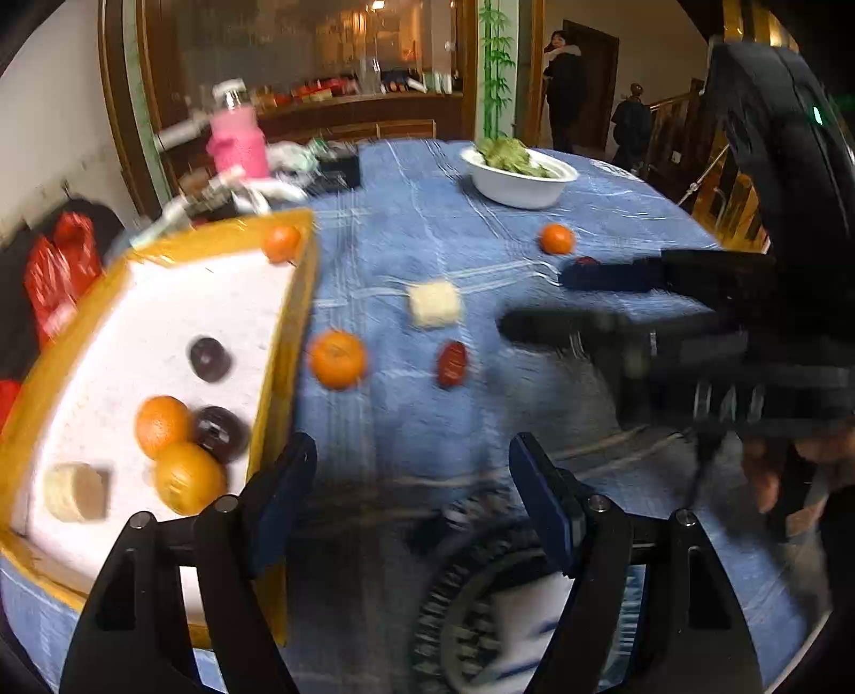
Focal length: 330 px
If the image were spun half a turn in its own plane, would the dark round plum @ (219, 433) lie to the left or right of the pale banana chunk @ (434, 304)?

right

If the photo were a map with north at the top, would the dark round plum @ (219, 433) be south of the pale banana chunk @ (434, 304)?

yes

From the viewpoint of someone facing the lens, which side is the dark round plum @ (219, 433) on when compared to the pale banana chunk @ (434, 304), right or left?

right

